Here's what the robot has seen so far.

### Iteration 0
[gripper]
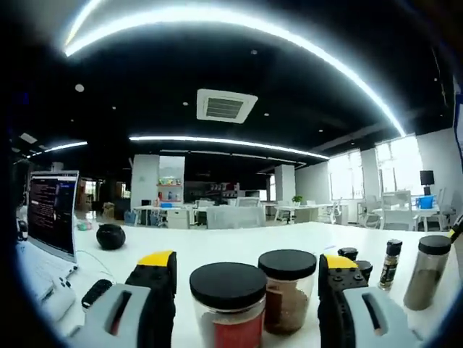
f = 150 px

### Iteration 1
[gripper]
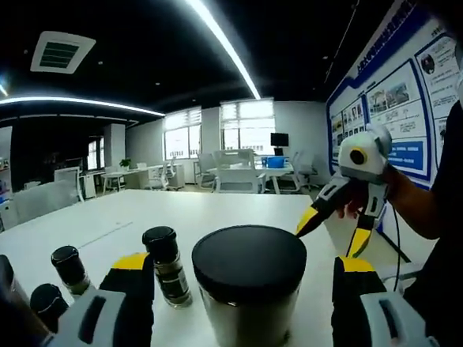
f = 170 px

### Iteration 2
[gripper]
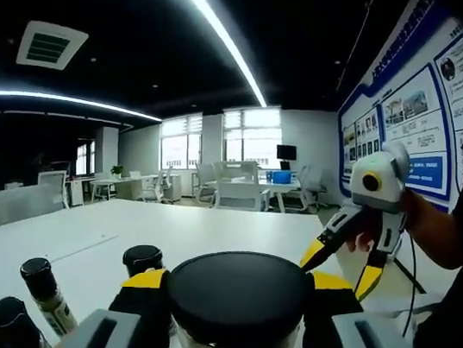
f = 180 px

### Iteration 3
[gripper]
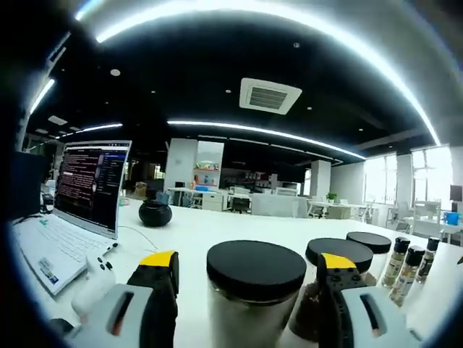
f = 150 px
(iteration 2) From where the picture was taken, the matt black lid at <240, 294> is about 0.07 m away.
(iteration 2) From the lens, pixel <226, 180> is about 2.09 m away.
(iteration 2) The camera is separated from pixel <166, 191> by 4.09 m.
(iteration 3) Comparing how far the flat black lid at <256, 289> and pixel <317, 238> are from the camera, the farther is pixel <317, 238>.
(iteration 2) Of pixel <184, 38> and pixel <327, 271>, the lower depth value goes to pixel <327, 271>.
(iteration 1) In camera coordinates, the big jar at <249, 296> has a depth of 0.07 m.
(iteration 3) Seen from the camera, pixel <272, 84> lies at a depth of 1.86 m.
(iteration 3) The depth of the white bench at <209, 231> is 0.54 m.
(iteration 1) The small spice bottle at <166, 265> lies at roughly 0.15 m from the camera.
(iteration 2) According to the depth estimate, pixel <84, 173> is 4.84 m from the camera.
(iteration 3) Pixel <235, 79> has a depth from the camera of 1.96 m.
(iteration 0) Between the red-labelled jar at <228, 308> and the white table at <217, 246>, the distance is 0.56 m.
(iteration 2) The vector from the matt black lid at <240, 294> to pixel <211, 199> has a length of 2.25 m.
